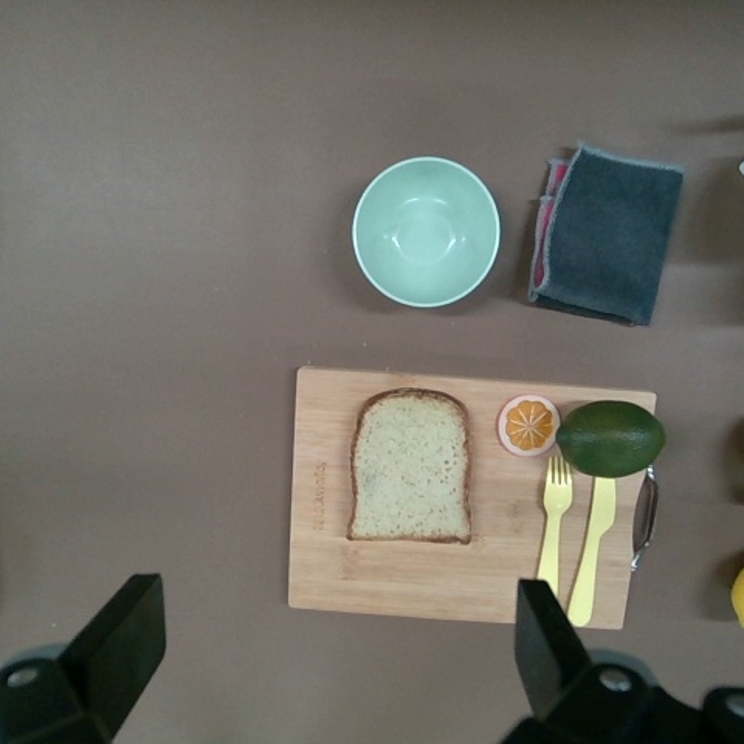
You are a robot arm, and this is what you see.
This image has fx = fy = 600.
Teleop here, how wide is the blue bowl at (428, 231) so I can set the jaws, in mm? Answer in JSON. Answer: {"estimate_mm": 123}
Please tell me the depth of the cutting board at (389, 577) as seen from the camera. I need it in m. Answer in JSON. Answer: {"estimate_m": 0.585}
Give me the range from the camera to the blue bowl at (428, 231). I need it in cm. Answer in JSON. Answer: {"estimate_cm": 53.5}
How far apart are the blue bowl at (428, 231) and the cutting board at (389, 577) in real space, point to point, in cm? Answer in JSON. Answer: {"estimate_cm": 33.1}
